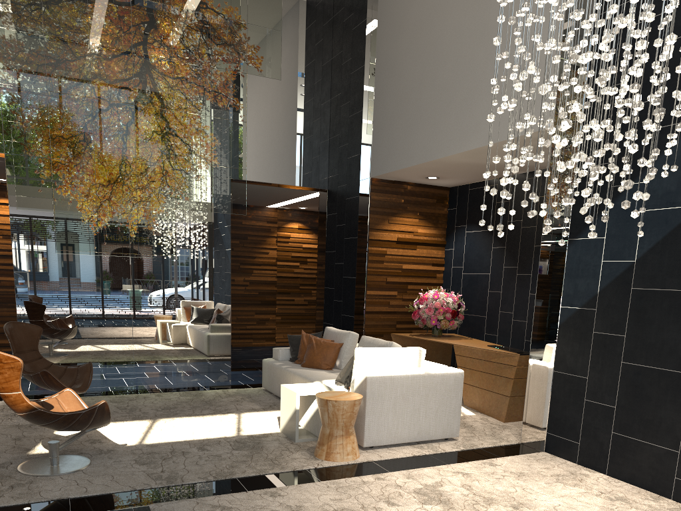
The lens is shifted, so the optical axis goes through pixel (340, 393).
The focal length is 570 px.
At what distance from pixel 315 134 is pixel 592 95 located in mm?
6130

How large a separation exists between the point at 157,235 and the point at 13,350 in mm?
2342

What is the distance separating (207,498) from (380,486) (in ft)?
4.00

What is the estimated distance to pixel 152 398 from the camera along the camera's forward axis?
6.71 metres

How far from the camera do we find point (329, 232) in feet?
29.2

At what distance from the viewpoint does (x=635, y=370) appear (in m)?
4.31

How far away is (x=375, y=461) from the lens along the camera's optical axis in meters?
4.74

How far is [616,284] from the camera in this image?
4.41m

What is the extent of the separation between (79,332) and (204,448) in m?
3.92

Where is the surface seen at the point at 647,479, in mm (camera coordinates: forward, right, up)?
(4272, 2286, -641)

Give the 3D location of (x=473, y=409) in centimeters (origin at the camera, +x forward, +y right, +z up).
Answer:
(676, 156, -19)

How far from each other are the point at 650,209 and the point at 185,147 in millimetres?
5312

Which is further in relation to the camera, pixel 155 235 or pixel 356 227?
pixel 356 227

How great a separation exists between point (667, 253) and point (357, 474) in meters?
2.73

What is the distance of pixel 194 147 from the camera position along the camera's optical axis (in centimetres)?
706

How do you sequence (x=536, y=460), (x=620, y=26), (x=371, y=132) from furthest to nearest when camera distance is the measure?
(x=371, y=132)
(x=536, y=460)
(x=620, y=26)

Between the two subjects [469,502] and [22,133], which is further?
[22,133]

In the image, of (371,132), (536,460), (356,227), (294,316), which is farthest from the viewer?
(294,316)

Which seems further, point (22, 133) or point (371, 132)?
point (371, 132)

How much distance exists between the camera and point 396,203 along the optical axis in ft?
26.0

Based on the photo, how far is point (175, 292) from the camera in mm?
8187

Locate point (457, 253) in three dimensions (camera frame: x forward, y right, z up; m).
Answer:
(8.17, 1.66, 2.00)

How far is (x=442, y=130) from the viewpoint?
6.24 metres
